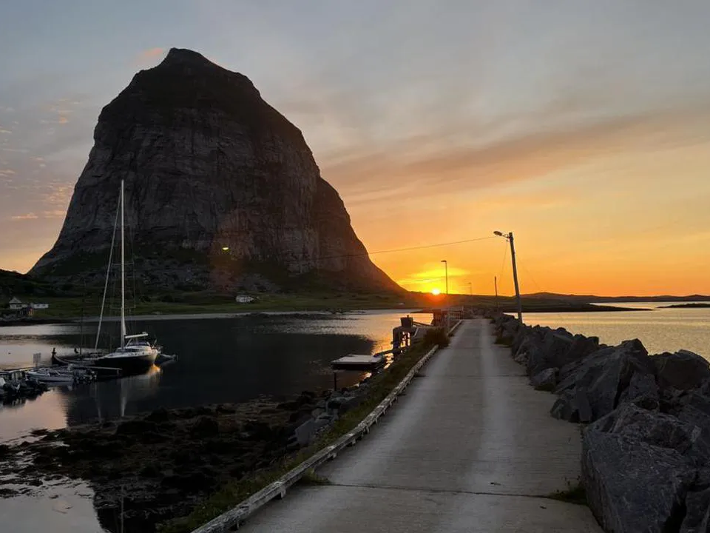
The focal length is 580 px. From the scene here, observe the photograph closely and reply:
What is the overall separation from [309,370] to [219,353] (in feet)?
72.1

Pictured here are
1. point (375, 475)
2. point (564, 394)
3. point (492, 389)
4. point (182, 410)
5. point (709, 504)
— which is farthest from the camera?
point (182, 410)

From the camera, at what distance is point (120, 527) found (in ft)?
62.4

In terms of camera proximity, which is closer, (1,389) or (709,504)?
(709,504)

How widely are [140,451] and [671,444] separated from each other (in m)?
24.3

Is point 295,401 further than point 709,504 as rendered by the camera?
Yes

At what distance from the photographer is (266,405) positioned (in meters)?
41.0

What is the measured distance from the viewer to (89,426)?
35.7 meters

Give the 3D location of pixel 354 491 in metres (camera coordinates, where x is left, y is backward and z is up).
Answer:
(0.01, -12.27, -4.73)

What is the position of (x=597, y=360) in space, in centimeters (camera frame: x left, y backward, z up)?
(-917, -2247, -355)

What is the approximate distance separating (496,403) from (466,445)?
7222mm

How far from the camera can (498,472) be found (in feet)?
45.1

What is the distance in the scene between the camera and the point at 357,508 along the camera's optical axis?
1117 cm

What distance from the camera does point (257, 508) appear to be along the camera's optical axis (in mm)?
11148

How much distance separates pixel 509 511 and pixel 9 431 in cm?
3371

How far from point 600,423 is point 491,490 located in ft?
8.74

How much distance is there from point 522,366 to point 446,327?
3810 centimetres

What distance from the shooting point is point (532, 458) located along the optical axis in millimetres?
14917

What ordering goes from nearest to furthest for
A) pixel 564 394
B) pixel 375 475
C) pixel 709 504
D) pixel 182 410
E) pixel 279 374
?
pixel 709 504
pixel 375 475
pixel 564 394
pixel 182 410
pixel 279 374

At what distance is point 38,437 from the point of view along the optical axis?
1291 inches

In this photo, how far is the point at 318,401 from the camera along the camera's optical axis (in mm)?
39305

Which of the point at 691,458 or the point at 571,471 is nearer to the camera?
the point at 691,458

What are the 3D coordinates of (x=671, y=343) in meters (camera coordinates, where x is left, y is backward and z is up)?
(-42.17, -79.68, -10.37)
